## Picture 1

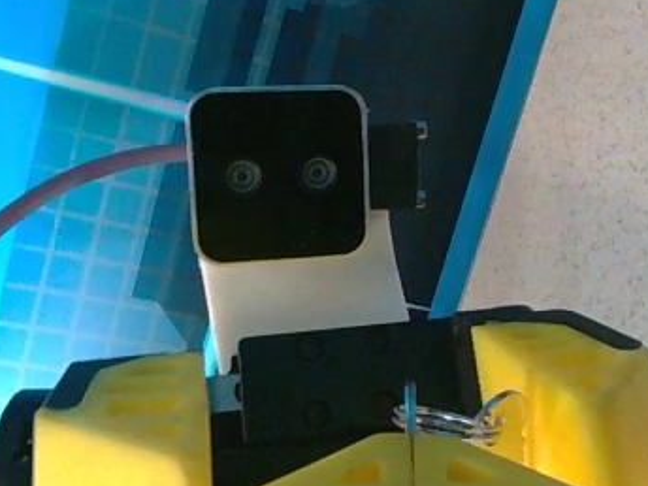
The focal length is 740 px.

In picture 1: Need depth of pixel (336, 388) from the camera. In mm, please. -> around 173 millimetres
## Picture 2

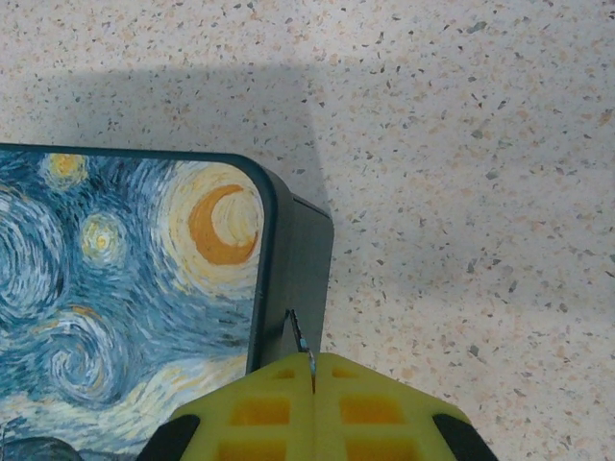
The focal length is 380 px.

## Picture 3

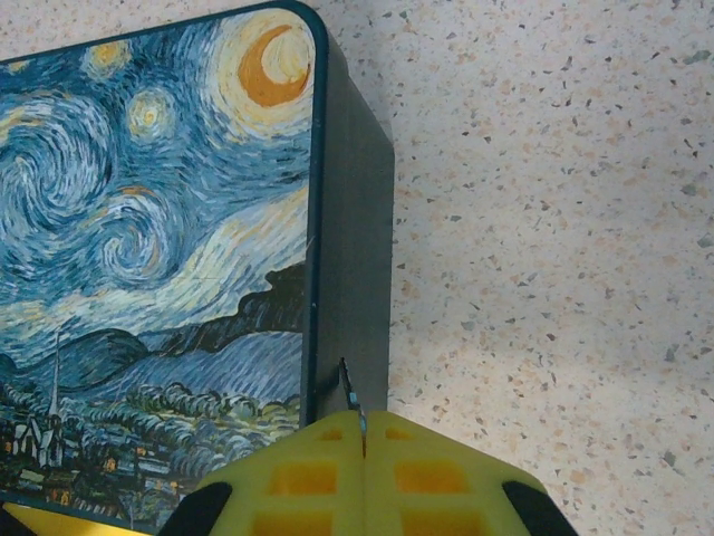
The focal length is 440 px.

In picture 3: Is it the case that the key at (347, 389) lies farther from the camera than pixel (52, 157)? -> no
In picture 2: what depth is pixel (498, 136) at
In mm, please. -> around 146 millimetres
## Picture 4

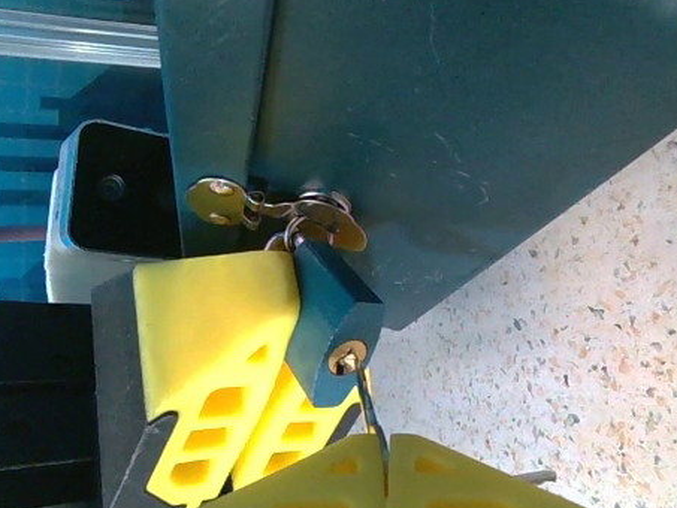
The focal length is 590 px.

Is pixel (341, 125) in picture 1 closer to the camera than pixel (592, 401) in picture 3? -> no
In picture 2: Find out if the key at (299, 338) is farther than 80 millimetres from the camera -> yes
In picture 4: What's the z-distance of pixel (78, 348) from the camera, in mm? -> around 168 millimetres
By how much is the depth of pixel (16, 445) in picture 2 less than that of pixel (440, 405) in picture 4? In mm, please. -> 154 millimetres
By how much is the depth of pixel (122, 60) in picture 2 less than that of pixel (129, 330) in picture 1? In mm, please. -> 534 millimetres
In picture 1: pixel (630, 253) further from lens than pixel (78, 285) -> no
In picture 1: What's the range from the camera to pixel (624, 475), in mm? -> around 101 millimetres
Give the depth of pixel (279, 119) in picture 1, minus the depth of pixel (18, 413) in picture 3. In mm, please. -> 61 millimetres
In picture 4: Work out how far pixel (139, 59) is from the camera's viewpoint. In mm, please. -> around 796 millimetres
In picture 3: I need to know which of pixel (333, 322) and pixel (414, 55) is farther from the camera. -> pixel (414, 55)
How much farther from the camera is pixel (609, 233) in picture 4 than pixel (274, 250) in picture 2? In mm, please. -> 68 millimetres
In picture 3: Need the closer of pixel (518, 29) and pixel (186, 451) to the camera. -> pixel (186, 451)
